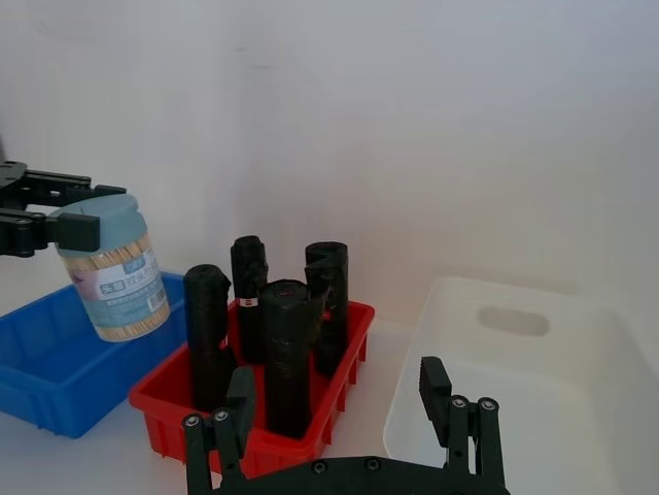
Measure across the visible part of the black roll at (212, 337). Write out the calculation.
Real size ≈ 3.7 cm
Edges: (187, 339), (226, 336)
Size in the image = sqrt((226 - 187)^2 + (339 - 336)^2) = 39 px
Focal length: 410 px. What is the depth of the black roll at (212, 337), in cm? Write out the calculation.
Distance = focal length * real size / size in the image = 410 * 3.7 / 39 = 38.9 cm
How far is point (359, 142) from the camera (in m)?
0.540
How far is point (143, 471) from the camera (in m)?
0.368
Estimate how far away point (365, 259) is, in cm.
59.9
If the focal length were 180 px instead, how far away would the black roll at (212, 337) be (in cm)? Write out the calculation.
Distance = focal length * real size / size in the image = 180 * 3.7 / 39 = 17.1 cm
